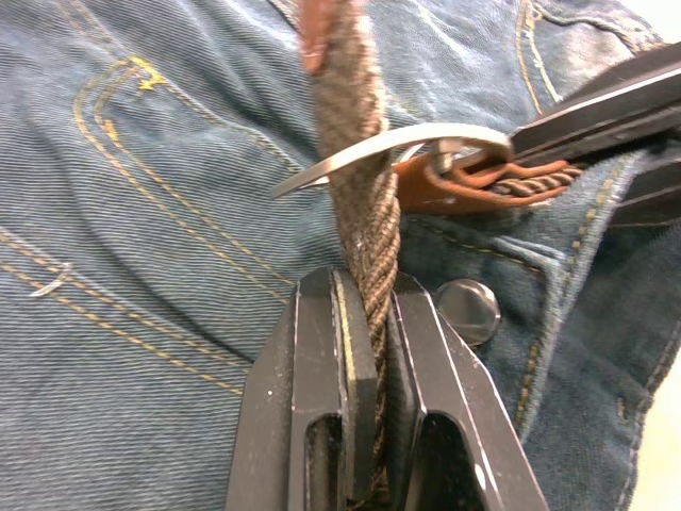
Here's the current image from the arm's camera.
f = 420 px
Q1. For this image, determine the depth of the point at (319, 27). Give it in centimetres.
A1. 6.8 cm.

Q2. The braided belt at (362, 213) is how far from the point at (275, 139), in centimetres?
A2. 7.7 cm.

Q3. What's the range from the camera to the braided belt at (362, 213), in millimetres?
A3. 75 mm.

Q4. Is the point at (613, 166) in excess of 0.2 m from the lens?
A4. No.

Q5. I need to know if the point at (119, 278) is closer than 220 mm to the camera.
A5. Yes.

